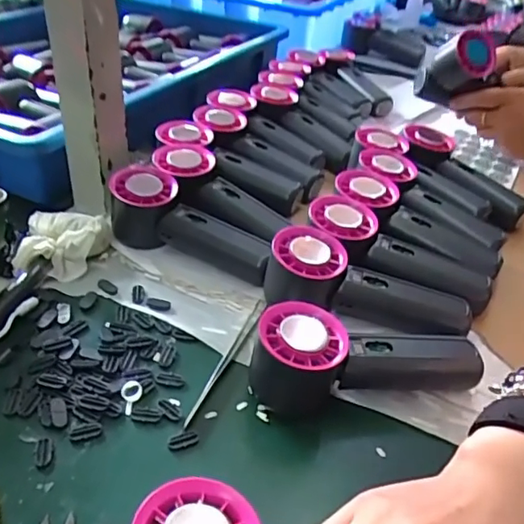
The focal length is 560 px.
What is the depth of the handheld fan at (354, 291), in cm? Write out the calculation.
Edge pixels: (264, 271), (470, 311)
Real size across the line of sight: about 16.2 cm
Apparent size = sqrt((470 - 264)^2 + (311 - 271)^2) = 210 px
Depth = focal length * real size / apparent size = 560 * 16.2 / 210 = 43.2 cm
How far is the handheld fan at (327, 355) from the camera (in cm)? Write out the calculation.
Edge pixels: (250, 359), (483, 361)
Real size across the line of sight: about 15.6 cm
Apparent size = sqrt((483 - 250)^2 + (361 - 359)^2) = 233 px
Depth = focal length * real size / apparent size = 560 * 15.6 / 233 = 37.5 cm
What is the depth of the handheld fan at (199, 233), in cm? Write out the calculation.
Edge pixels: (110, 198), (269, 246)
Real size across the line of sight: about 14.4 cm
Apparent size = sqrt((269 - 110)^2 + (246 - 198)^2) = 166 px
Depth = focal length * real size / apparent size = 560 * 14.4 / 166 = 48.6 cm
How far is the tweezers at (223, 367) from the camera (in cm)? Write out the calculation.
Edge pixels: (263, 303), (182, 428)
Real size across the line of sight: about 10.5 cm
Apparent size = sqrt((263 - 182)^2 + (428 - 303)^2) = 149 px
Depth = focal length * real size / apparent size = 560 * 10.5 / 149 = 39.5 cm
